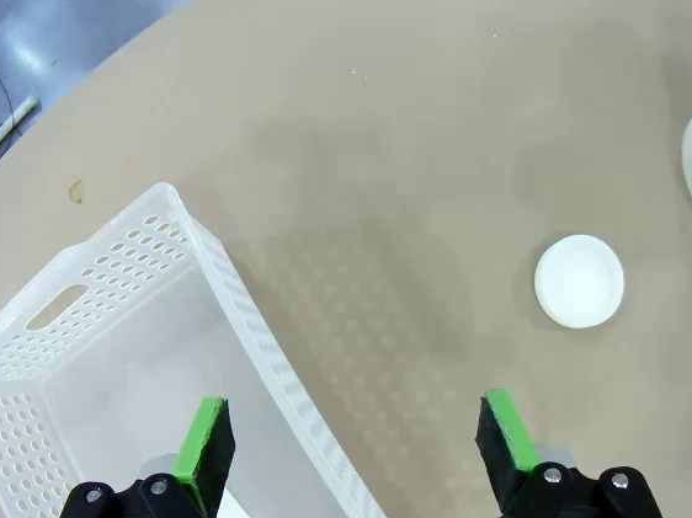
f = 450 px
[request] Relative to the camera, is point (406, 32) nearer than the cap near (579, 282)? Return a boolean.
[reply] false
[request] Relative to the camera, is point (169, 211) nearer than point (484, 33)? Return a boolean.
[reply] true
[request] Relative to the camera, is point (110, 47) nearer than point (360, 286)? Return a boolean.
[reply] false
[request] what is distance of point (611, 176) to the camera
Report lengths in centimeters. A rough figure will do. Leave out the unit.
[reply] 25
[request] From this vantage point, how far off is point (624, 249)? Report lengths in centimeters. A rough figure will do. Leave out the unit.
[reply] 24
[request] What's the spatial distance between the cap near (579, 282) and point (169, 211)? Report lengths in centimeters. A rough figure will do. Leave out the unit.
[reply] 23
